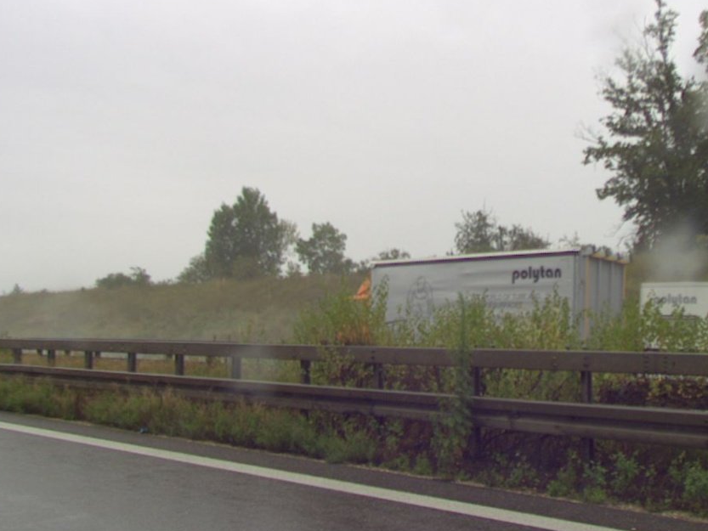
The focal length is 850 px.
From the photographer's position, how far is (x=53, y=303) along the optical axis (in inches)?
3209

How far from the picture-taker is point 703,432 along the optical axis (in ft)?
21.2

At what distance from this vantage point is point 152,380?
12.0 metres

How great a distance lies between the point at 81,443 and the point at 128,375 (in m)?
3.89

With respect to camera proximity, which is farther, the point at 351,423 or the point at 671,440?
the point at 351,423

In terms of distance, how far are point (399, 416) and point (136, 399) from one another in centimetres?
490

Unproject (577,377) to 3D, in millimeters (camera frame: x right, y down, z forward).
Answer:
(2167, 1057, 8031)

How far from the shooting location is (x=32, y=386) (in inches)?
572

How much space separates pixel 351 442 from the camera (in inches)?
350

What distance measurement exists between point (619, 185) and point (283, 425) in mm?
47321

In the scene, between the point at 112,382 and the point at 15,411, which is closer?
the point at 112,382

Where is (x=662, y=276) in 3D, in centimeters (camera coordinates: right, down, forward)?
(757, 26, 2035)

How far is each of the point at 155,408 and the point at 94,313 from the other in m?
62.3

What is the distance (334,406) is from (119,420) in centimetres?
397

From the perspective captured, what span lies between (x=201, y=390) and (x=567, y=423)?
18.4 ft

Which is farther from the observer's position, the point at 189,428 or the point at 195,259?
the point at 195,259

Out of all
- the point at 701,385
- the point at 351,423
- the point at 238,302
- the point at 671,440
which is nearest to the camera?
the point at 671,440

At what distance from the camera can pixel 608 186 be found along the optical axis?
5357 cm

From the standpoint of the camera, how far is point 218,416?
1073cm

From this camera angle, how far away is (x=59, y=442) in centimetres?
1089

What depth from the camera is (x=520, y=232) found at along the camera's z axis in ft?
235

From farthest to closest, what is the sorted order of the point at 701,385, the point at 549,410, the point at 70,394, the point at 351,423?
1. the point at 70,394
2. the point at 351,423
3. the point at 701,385
4. the point at 549,410

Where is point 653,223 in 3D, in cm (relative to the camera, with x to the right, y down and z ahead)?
(1807, -251, 5030)
